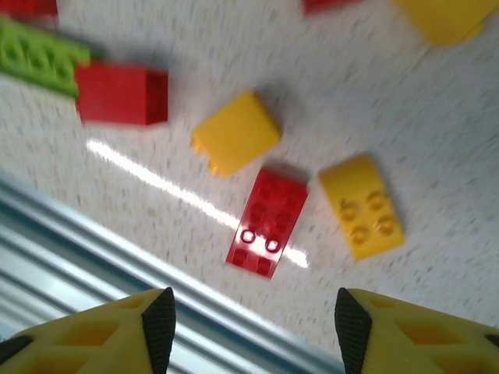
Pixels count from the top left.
### From this camera angle, which side of the smaller yellow lego seen at (242, 132) should you avoid searching to find the long green lego seen at (39, 58): left or right?
Right.

### Is a leftward move in the image the correct choice for getting from the smaller yellow lego seen at (242, 132) to the long green lego seen at (39, 58)?
Yes.

